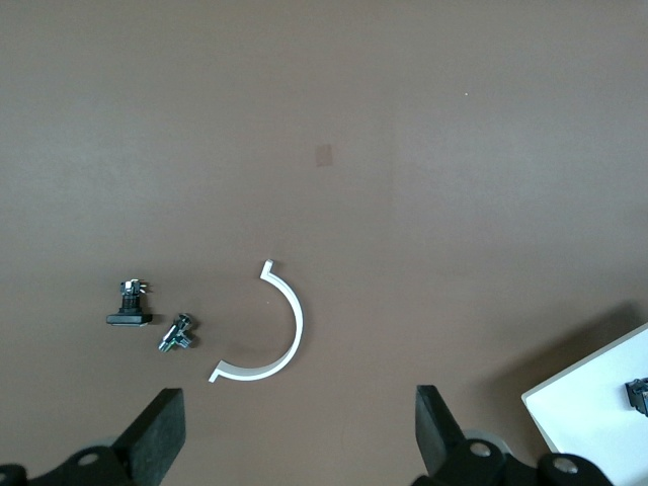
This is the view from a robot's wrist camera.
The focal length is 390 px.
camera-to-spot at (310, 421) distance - 58.7 cm
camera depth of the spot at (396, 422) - 58.7 cm
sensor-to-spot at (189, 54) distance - 53.3 cm
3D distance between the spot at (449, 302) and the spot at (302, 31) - 43.0 cm
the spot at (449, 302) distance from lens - 56.9 cm
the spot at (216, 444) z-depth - 59.1 cm
